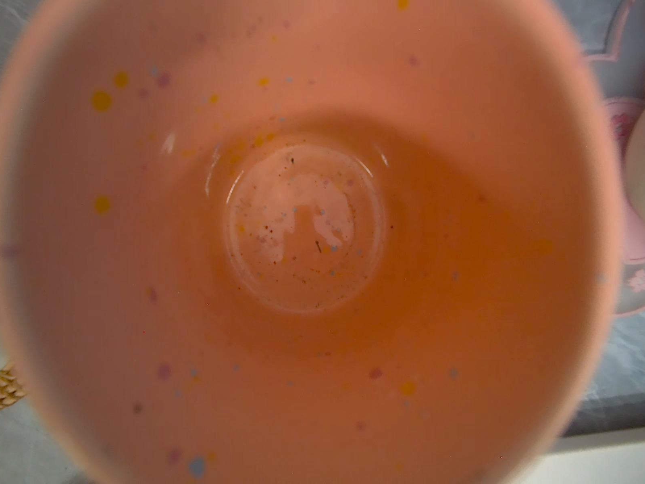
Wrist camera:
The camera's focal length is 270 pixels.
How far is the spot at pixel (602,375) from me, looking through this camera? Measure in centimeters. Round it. ~15 cm
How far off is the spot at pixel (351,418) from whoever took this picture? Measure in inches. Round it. ~3 in
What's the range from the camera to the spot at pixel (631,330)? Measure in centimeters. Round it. ~15 cm
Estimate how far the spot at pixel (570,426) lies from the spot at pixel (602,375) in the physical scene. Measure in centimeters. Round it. ~3 cm
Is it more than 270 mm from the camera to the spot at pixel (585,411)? nope
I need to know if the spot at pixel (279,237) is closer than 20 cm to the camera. yep
